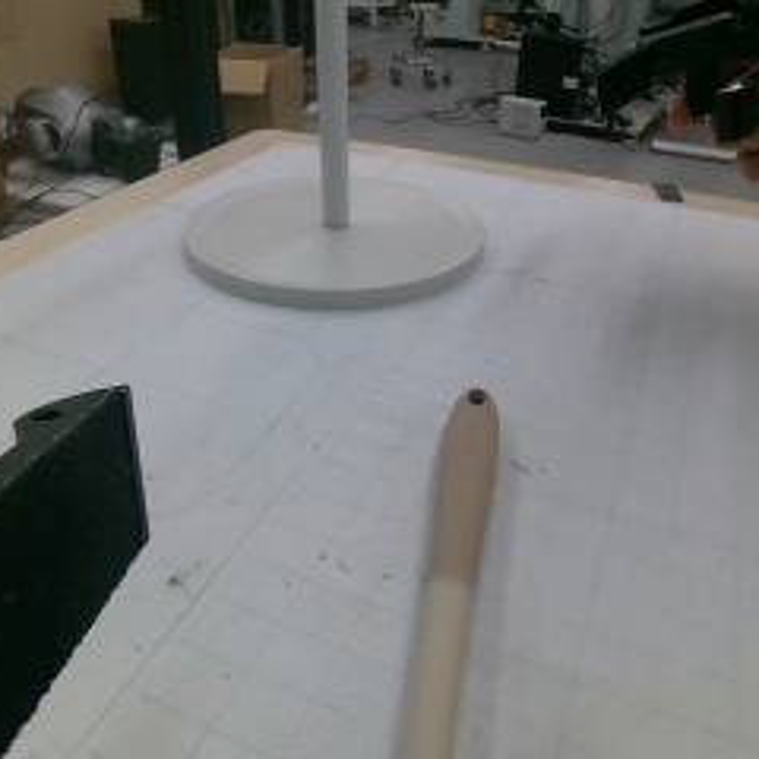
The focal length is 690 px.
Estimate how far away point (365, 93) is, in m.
3.768
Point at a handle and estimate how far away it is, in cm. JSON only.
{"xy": [453, 555], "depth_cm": 23.5}
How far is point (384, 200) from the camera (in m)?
0.526
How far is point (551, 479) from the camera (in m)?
0.289
